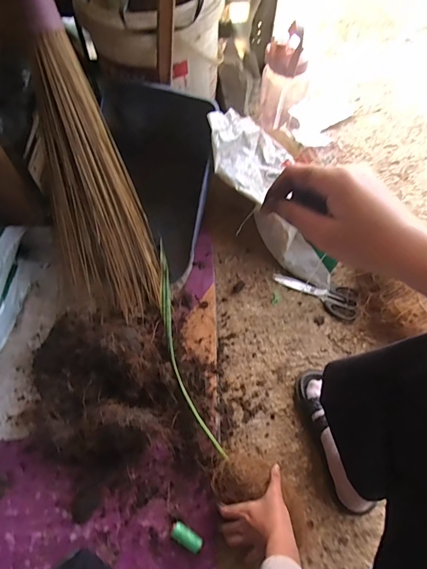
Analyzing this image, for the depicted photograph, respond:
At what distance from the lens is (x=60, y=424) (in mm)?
665

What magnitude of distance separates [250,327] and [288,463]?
27.4 cm

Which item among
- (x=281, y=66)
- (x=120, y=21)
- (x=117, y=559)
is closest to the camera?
(x=117, y=559)

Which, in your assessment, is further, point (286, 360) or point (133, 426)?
point (286, 360)

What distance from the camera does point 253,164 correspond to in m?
0.838

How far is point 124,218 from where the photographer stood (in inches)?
28.34

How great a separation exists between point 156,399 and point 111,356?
0.375ft

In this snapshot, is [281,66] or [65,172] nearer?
[65,172]

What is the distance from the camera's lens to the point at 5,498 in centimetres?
64.8

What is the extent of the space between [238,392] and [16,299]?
520mm

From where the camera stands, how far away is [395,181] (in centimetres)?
100.7

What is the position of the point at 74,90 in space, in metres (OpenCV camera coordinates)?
(-0.232, -0.325, 0.623)

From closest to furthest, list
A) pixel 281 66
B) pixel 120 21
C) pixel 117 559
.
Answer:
pixel 117 559 < pixel 120 21 < pixel 281 66

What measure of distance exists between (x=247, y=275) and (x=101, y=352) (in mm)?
368

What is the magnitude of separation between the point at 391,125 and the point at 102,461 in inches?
45.03

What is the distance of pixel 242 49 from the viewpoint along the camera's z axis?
3.525ft

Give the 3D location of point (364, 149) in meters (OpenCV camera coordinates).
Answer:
(0.424, -0.379, 1.045)

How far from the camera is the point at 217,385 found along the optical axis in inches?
29.68

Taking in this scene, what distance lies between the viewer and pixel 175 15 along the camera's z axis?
0.676 metres

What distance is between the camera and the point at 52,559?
0.623 m

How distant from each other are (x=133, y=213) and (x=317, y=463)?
0.596m

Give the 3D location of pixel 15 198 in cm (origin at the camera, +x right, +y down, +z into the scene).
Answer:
(-39.5, -17.1, 74.5)

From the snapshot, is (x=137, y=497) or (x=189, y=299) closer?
(x=137, y=497)
